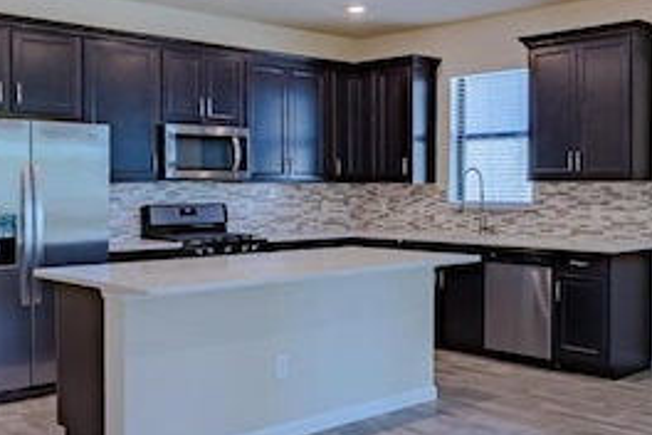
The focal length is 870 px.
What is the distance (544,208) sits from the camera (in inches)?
269

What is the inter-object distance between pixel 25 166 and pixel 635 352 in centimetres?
424

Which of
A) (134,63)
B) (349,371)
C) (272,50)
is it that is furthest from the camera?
(272,50)

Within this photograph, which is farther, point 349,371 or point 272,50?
point 272,50

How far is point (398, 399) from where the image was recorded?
17.0 ft

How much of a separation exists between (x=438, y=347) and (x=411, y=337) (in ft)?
5.99

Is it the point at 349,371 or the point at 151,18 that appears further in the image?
the point at 151,18

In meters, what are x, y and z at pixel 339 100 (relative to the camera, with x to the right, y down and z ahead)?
(0.15, -1.06, 7.96)

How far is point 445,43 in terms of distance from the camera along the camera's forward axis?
761 cm

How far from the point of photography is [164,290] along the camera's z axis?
3764 mm

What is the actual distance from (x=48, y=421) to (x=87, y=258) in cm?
118

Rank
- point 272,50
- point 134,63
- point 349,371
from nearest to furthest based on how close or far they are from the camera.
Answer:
1. point 349,371
2. point 134,63
3. point 272,50

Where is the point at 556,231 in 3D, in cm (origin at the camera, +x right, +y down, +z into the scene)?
(184, 11, 672)

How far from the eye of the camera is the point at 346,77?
7.98 meters

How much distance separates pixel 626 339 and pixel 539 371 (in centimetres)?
66

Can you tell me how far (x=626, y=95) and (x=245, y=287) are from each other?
322 centimetres

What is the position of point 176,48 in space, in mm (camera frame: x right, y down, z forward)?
(-1117, -1288, 6883)

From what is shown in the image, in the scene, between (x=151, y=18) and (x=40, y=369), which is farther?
(x=151, y=18)

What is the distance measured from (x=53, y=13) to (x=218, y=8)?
127cm

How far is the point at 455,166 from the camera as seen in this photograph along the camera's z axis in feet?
24.8

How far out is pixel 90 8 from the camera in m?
6.77

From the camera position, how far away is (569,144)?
20.6 feet

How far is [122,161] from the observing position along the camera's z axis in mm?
6570
